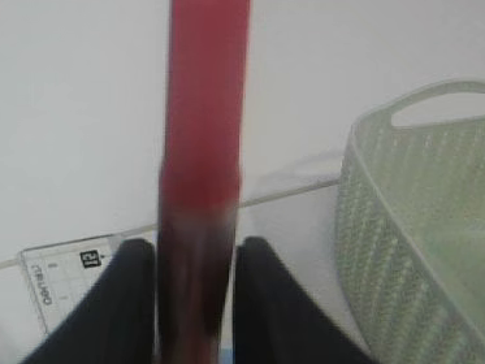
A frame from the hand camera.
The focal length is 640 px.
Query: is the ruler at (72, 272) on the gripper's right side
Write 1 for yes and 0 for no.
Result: 0
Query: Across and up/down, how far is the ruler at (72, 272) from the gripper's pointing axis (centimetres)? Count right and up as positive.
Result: -6, -13
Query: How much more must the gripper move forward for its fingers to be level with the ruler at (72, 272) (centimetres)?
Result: 19
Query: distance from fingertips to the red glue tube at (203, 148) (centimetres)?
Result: 3
